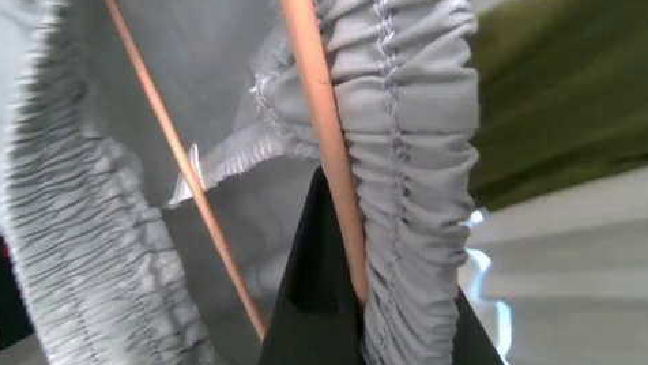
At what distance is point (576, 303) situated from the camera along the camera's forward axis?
3.835 feet

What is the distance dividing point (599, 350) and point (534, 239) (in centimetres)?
32.4

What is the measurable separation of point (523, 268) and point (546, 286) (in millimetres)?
79

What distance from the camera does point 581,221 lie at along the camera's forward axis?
1105mm

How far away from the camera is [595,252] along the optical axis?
1.097 m

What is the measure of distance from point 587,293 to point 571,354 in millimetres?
207

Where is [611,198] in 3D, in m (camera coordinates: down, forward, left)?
(0.037, 1.037, -0.675)

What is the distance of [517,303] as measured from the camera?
1325 mm

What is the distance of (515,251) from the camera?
1276 millimetres

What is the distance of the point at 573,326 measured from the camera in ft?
3.920

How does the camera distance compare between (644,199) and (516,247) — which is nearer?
(644,199)

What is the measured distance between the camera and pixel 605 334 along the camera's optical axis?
1.121 meters

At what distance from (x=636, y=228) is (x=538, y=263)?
28.6 cm

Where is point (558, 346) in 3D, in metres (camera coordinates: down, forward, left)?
(0.464, 1.241, -0.663)

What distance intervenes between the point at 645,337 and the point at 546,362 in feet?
1.031

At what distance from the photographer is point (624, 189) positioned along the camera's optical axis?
100.8cm

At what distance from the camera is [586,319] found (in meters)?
1.159

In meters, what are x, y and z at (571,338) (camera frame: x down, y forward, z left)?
(0.428, 1.203, -0.676)

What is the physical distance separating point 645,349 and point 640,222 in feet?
1.029
